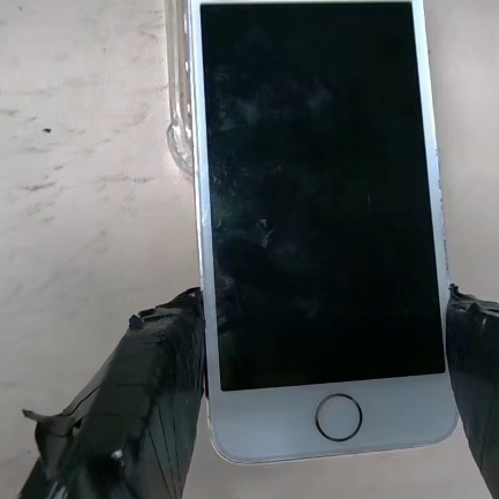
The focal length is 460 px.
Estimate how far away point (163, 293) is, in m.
0.110
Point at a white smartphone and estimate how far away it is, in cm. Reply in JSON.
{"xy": [324, 270], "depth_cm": 9.7}
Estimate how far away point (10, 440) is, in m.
0.105
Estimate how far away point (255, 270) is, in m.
0.096
